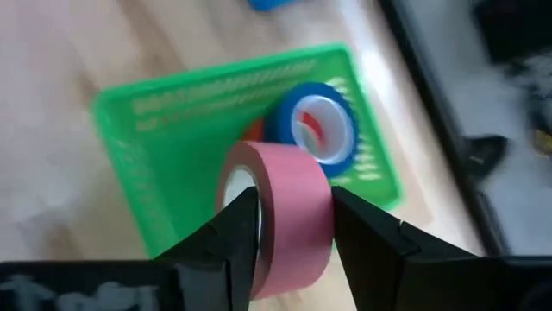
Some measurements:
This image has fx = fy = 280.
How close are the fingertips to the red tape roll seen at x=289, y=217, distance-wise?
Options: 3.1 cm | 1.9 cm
1.9 cm

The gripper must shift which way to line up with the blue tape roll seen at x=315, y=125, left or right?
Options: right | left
right

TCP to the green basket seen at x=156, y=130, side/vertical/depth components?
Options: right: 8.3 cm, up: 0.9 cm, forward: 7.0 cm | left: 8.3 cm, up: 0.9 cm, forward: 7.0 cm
left: 8.3 cm, up: 0.9 cm, forward: 7.0 cm

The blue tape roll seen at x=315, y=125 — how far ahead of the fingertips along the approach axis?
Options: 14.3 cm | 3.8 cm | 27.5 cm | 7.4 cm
7.4 cm

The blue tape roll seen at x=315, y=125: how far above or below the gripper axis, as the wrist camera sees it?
Up: 1.0 cm

